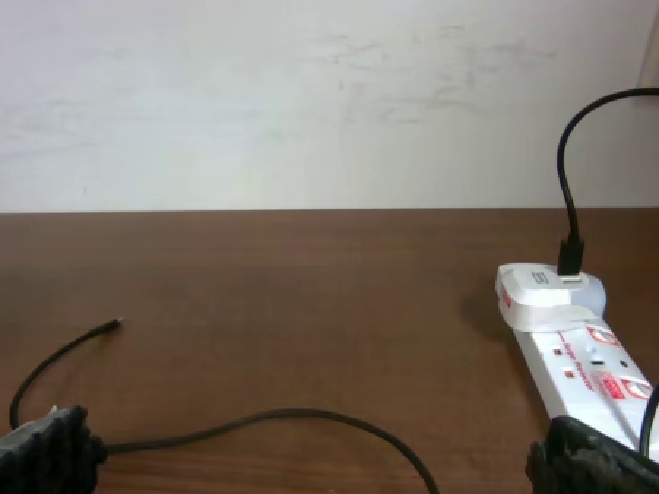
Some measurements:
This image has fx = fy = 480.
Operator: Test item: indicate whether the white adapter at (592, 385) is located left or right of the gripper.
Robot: It's right for the white adapter at (592, 385).
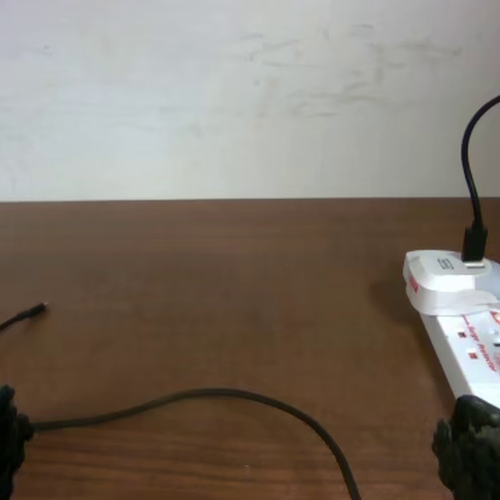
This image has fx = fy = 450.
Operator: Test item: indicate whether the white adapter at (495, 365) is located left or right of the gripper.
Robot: It's right for the white adapter at (495, 365).
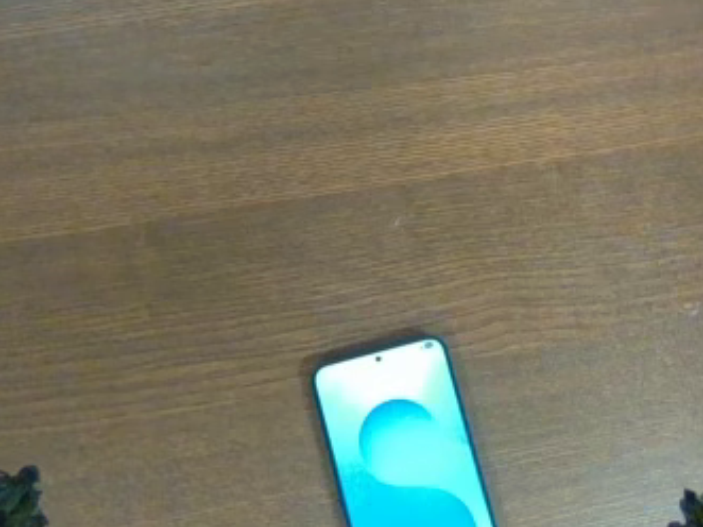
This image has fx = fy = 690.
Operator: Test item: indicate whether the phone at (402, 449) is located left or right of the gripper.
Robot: It's right for the phone at (402, 449).
